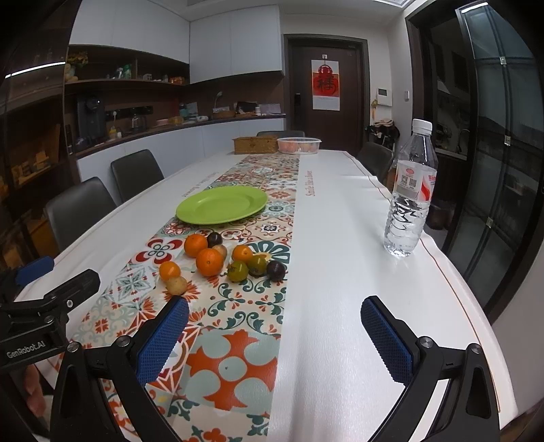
> Could you estimate how far the point at (207, 173) is from the camera? (Unit: centimeters)
82.8 centimetres.
> How much is the distance from the point at (126, 93) to the point at (207, 173)? (Unit: centimeters)
151.6 centimetres.
> How much farther away does the point at (389, 139) sit than the point at (382, 379)? (Unit: centimeters)
167.7 centimetres.
> depth from camera for the point at (234, 238)
(Unit: centimeters)
38.1 centimetres.
